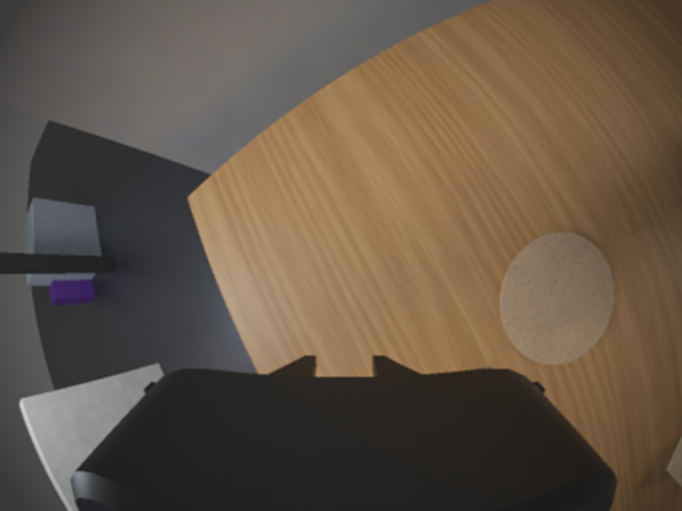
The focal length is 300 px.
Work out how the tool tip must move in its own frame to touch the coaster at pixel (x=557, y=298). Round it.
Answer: 14 cm right, 1 cm up and 4 cm forward
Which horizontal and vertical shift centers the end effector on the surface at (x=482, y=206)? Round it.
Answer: 9 cm right and 6 cm up
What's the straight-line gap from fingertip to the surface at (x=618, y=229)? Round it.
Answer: around 21 cm
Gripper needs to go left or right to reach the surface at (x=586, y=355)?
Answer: right
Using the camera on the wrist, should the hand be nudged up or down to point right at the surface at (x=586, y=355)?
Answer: down
